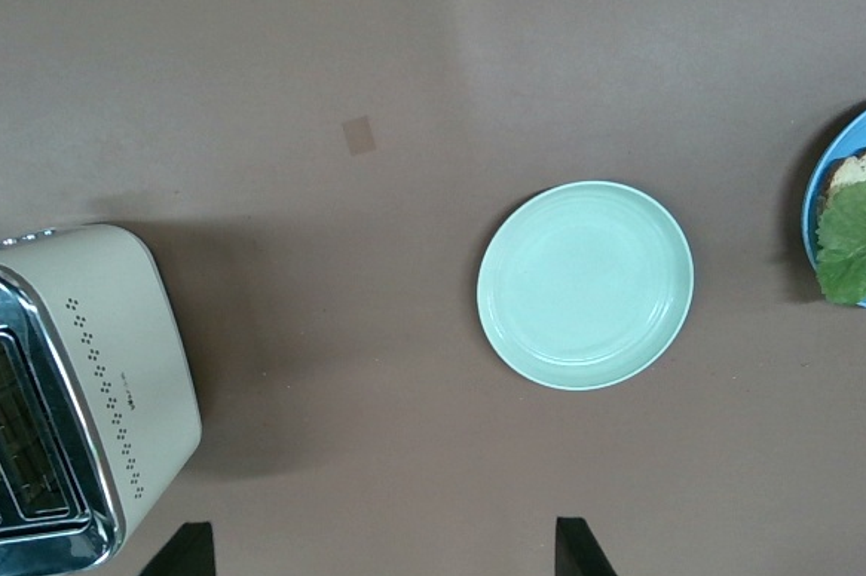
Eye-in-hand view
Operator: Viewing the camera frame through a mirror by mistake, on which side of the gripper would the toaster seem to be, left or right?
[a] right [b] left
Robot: a
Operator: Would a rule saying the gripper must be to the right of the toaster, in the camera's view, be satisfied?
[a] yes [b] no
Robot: a
